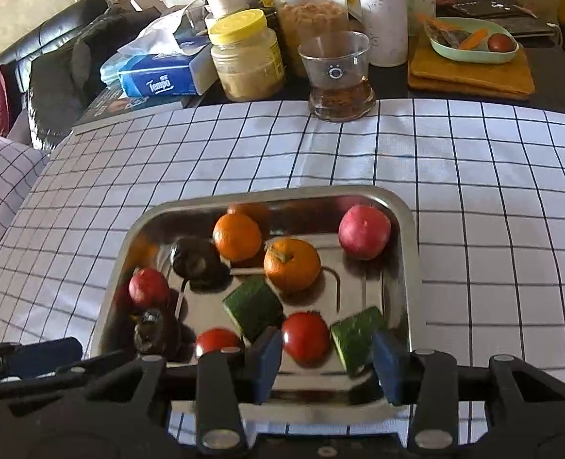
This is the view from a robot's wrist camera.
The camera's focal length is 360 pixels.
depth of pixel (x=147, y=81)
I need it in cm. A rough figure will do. 50 cm.
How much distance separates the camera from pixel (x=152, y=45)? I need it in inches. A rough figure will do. 20 in.
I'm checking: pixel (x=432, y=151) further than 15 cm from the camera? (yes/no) Yes.
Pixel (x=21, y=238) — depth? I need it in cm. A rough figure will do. 44 cm.
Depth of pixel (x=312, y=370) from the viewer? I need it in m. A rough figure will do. 0.24 m.
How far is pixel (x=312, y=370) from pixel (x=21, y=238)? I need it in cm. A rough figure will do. 47 cm.
